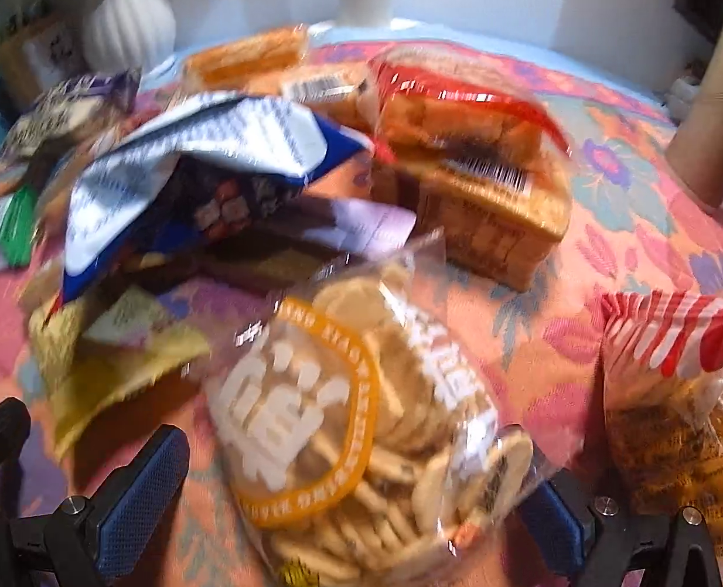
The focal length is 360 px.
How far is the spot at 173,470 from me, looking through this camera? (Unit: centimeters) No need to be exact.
9 centimeters

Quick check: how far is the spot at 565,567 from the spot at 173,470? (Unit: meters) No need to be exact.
0.11 meters

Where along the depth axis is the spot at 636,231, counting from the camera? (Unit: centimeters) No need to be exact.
17 centimeters

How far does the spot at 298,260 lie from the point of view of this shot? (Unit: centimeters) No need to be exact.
12 centimeters

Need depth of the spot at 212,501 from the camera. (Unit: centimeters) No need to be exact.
9 centimeters

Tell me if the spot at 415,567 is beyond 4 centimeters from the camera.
Yes

